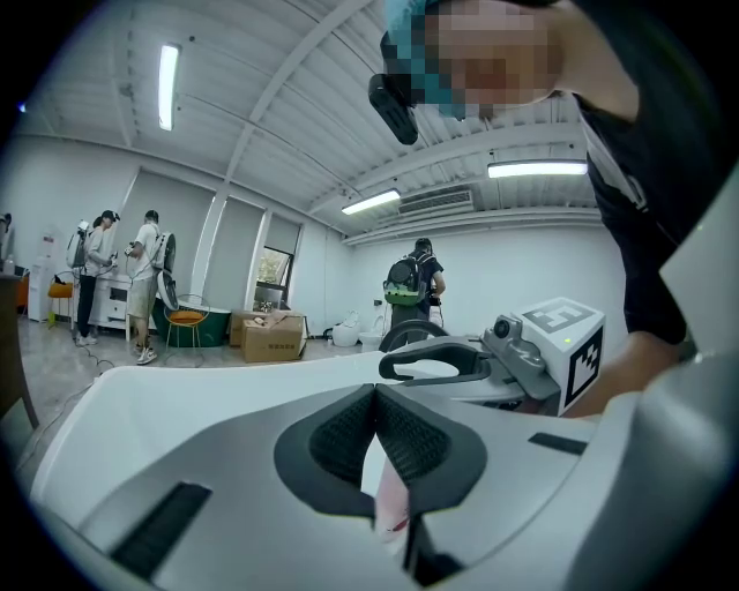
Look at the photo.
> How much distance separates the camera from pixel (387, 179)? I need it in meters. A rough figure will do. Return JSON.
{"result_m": 2.49}
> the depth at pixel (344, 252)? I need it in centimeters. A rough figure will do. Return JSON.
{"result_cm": 461}
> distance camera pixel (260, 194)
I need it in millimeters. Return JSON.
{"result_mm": 2880}
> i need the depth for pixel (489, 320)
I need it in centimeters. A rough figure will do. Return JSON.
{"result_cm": 260}
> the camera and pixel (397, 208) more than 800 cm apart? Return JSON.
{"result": false}
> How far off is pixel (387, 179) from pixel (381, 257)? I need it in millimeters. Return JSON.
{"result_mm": 1887}
